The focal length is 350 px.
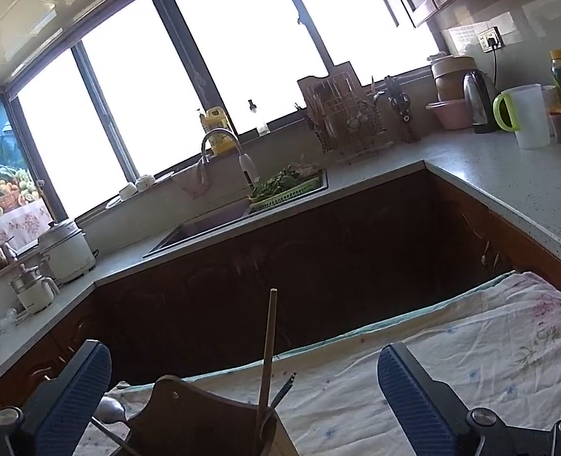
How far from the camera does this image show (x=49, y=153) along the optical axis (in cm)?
200.9

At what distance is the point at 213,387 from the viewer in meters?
0.483

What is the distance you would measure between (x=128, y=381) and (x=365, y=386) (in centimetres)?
134.9

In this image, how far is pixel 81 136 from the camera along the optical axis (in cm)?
195.2

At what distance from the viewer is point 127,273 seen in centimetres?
134.1

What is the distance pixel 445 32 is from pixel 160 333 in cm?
208.0

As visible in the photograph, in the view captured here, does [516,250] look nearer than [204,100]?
Yes

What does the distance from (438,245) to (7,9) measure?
7.501 ft

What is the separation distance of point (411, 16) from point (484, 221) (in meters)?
0.978

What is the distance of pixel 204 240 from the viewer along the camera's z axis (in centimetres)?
125.7

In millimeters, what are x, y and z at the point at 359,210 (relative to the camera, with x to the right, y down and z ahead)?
(267, -60, 1162)

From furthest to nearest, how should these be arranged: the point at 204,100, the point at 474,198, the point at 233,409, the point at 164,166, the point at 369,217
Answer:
the point at 164,166, the point at 204,100, the point at 369,217, the point at 474,198, the point at 233,409

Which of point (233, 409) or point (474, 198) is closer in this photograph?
point (233, 409)

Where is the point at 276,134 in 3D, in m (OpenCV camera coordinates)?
(-0.013, -0.449, 1.641)

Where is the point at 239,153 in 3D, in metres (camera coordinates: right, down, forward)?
(-0.188, -0.349, 1.596)

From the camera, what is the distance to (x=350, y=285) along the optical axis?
1260mm

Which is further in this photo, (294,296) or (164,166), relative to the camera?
(164,166)

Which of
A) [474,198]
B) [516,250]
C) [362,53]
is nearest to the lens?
[516,250]

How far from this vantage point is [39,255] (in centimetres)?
169.9

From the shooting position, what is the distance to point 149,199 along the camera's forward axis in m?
1.839

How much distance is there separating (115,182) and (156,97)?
0.609 m

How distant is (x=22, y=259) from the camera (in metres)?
1.547

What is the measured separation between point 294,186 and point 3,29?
1.855 meters
